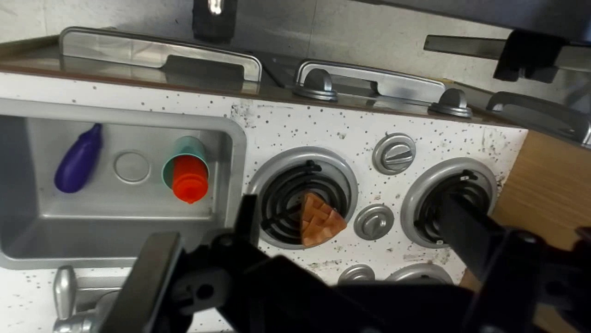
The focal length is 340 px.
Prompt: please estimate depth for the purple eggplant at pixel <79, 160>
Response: 0.375 meters

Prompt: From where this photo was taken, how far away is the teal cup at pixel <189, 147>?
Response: 0.382 meters

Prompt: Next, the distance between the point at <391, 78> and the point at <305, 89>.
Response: 0.177 meters

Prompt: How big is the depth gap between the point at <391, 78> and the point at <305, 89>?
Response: 0.115 meters

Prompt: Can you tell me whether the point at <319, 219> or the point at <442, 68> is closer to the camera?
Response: The point at <319, 219>

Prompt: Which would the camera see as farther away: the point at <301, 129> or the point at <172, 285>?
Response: The point at <301, 129>

